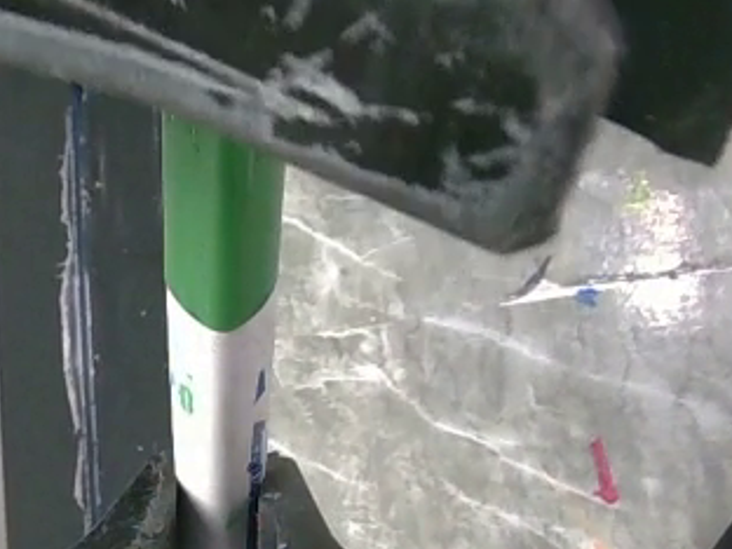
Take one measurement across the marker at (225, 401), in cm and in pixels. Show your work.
Real span ≈ 1.2 cm
Edges: (172, 401), (268, 401)
Apparent span = 268 - 172 = 96 px
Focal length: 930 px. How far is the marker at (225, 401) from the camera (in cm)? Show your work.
Depth = focal length * real span / apparent span = 930 * 1.2 / 96 = 11.6 cm
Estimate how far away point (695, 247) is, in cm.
22.1
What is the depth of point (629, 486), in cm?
22.9
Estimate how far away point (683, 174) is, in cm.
22.3
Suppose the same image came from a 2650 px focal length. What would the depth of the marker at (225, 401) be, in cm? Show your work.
Depth = focal length * real span / apparent span = 2650 * 1.2 / 96 = 33.1 cm
